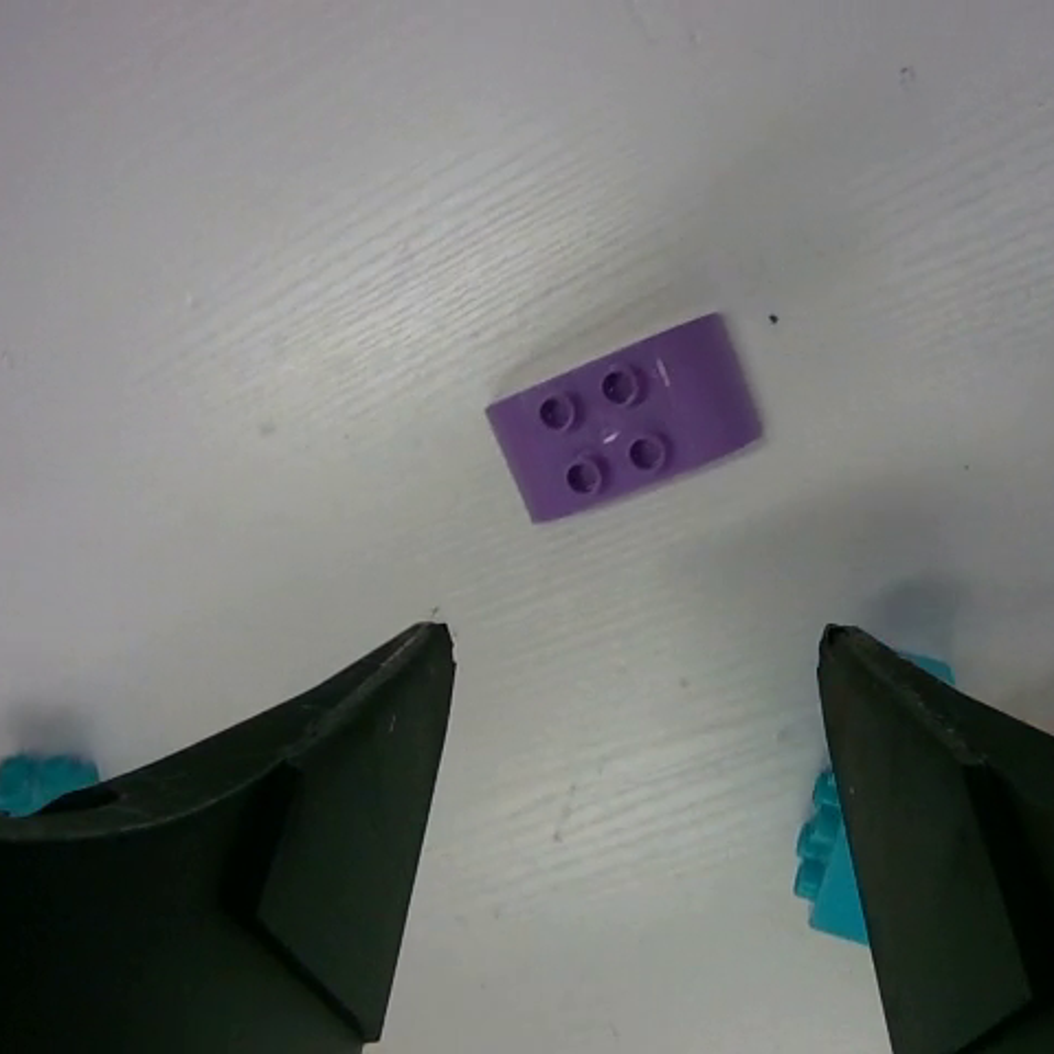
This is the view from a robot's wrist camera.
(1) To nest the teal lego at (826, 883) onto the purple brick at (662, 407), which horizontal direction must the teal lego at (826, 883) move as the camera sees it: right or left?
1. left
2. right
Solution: 1
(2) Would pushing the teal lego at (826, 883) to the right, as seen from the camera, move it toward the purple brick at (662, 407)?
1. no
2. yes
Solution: 1
